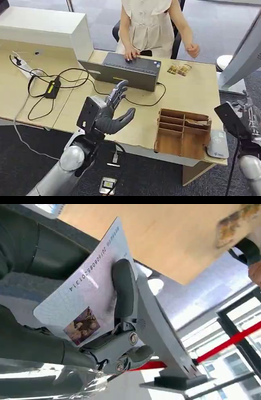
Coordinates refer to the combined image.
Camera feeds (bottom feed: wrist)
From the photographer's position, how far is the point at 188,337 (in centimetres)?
372.8

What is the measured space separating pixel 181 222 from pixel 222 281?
2391 millimetres

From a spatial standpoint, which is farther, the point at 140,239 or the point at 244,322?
the point at 244,322

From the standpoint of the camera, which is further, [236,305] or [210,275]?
[236,305]

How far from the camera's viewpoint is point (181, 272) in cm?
56.3

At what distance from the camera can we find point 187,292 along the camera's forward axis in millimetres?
2408

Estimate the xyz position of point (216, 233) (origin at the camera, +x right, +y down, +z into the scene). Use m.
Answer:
(0.227, -0.179, 0.479)

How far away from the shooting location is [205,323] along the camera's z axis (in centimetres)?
339.3

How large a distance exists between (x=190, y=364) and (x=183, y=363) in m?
0.072

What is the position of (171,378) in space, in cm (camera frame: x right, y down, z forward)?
(25.4, 47.2, 110.5)

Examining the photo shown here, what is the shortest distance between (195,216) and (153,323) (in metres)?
0.942

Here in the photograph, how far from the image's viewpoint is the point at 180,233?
0.427 meters

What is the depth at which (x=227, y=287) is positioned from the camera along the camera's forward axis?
272.2cm

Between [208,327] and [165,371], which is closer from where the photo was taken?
[165,371]

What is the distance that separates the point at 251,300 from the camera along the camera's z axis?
3.246 meters

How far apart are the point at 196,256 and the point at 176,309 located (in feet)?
7.436

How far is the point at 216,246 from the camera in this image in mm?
522

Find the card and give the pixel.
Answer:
(85, 299)
